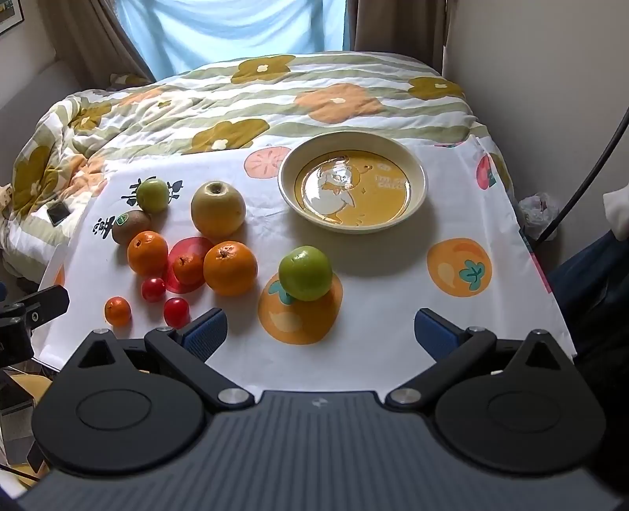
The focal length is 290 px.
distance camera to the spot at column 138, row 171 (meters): 0.464
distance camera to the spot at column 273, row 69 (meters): 1.063
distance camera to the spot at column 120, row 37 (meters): 1.047
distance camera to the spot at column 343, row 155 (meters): 0.432
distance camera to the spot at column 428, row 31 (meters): 1.128
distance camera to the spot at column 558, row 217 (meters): 0.492
